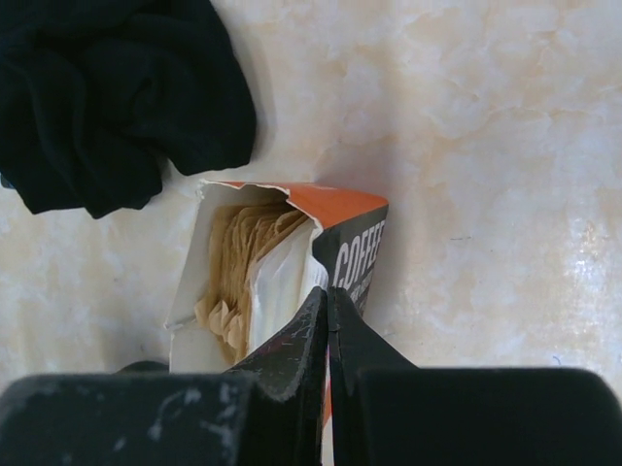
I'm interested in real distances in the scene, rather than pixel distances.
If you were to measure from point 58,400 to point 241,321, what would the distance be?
157mm

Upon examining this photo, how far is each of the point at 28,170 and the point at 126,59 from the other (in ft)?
0.31

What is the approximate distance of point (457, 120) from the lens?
0.823 feet

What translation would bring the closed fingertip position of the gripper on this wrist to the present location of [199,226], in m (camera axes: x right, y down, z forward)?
(-0.052, -0.024, 0.025)

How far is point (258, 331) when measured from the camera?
174mm

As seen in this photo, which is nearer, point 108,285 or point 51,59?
point 51,59

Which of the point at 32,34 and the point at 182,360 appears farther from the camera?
the point at 32,34

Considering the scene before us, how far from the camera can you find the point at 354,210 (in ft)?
0.66

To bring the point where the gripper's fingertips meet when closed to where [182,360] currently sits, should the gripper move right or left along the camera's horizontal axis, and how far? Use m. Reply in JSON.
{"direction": "left", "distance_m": 0.063}

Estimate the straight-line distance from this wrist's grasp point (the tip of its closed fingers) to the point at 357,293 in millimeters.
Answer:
84

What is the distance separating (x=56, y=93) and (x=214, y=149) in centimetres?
9.4

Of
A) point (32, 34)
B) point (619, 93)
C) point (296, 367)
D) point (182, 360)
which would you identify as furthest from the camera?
point (32, 34)

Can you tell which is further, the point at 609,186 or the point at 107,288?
the point at 107,288

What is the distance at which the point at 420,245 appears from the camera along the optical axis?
0.882 feet

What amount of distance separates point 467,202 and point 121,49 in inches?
9.28

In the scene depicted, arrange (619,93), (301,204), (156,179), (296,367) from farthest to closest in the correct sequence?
1. (156,179)
2. (619,93)
3. (301,204)
4. (296,367)

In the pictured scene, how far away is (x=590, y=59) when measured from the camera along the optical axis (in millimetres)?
221

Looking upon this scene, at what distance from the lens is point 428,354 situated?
276mm

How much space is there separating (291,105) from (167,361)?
231 mm

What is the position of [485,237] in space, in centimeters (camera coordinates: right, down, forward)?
(10.8, 0.3, 25.3)

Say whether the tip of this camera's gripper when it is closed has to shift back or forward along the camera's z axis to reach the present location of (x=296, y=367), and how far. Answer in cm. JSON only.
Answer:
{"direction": "back", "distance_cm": 7.0}

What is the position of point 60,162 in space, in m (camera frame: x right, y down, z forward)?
(-0.154, -0.044, 0.270)

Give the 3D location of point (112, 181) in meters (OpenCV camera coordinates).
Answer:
(-0.129, -0.034, 0.283)

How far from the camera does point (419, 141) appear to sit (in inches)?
10.25

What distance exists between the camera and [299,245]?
0.17 m

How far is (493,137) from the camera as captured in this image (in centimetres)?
24.4

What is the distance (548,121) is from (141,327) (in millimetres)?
340
